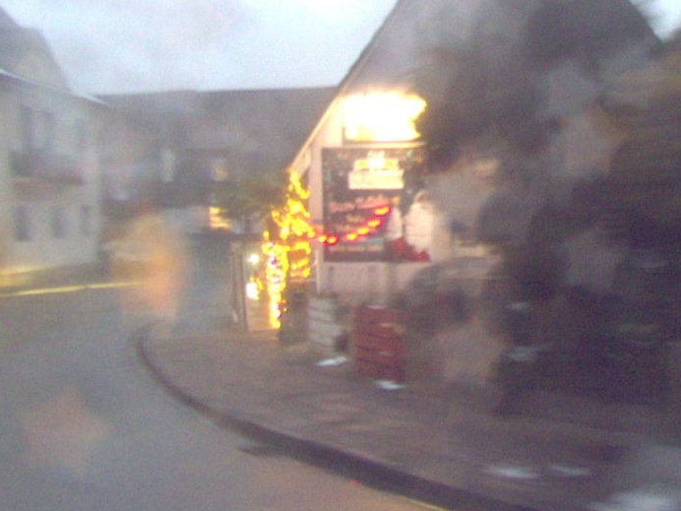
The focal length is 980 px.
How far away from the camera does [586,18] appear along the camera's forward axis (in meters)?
7.33

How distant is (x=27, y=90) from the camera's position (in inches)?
1441

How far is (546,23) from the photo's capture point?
24.3 ft

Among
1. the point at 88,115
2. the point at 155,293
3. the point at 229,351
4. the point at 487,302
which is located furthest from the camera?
the point at 88,115

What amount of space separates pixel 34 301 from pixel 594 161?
23450mm

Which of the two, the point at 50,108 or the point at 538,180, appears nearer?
the point at 538,180

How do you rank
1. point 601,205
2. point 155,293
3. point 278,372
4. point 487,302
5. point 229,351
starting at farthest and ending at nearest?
point 155,293 > point 229,351 > point 278,372 > point 487,302 > point 601,205

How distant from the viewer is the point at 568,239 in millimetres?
7543

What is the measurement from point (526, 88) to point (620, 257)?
4.90 ft

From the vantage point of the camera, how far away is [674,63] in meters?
6.89

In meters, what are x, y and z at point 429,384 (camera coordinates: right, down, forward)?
(0.99, 1.37, 10.77)

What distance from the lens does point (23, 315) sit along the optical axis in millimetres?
23738

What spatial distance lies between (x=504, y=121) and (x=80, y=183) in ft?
110

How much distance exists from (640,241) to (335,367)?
16.6 feet

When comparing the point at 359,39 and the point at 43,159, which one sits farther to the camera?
the point at 43,159

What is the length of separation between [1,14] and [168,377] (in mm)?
34325

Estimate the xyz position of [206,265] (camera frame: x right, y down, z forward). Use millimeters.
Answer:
(-6249, 469, 49670)

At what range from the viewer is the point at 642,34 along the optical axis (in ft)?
25.7

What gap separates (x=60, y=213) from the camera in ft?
132

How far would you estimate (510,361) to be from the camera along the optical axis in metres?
9.11

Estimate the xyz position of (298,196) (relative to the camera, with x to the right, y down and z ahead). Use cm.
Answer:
(-70, -105, 1821)

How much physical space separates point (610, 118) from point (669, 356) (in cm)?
189

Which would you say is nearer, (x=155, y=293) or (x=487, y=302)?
(x=487, y=302)
